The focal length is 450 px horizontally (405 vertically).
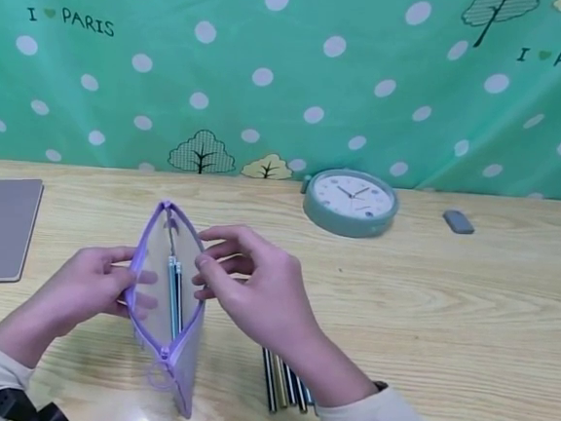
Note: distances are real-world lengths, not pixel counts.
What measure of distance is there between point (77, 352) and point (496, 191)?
2.220 ft

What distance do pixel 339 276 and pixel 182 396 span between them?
28.3 centimetres

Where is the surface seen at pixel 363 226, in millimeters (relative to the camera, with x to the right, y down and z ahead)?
(108, 25, 677)

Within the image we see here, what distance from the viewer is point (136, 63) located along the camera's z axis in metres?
0.568

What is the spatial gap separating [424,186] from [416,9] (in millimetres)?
310

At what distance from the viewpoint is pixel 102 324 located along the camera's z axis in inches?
19.07

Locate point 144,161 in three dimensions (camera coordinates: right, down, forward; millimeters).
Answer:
(-213, -89, 703)

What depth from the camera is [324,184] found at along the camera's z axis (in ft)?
2.339

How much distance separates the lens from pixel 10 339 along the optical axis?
308 mm

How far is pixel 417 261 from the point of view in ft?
2.174

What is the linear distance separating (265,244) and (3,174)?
0.505 meters

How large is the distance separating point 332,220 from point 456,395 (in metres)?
0.267

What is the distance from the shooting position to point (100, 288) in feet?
1.177

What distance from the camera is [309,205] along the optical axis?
0.694m

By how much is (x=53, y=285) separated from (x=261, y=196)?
41.6 centimetres

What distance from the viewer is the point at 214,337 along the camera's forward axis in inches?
19.80

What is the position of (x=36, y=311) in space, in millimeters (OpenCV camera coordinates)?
(-189, 89, 323)

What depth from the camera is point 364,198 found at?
70.9 cm
